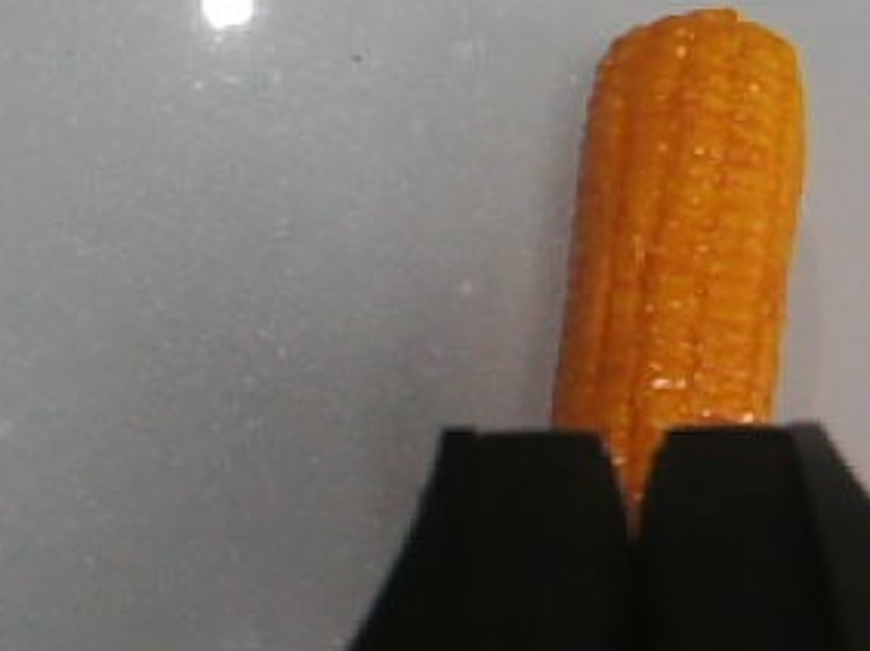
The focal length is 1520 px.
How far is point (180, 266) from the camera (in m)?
0.303
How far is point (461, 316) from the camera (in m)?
0.303
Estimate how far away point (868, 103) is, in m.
0.335
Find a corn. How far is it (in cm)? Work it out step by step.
Pixel: (692, 161)
Endpoints: (574, 243), (789, 268)
Apparent size = √((789 − 574)² + (268 − 243)²) = 216 px
Physical size ≈ 3.9 cm
Distance from the camera = focal length × physical size / apparent size = 1520 × 3.9 / 216 = 27.4 cm
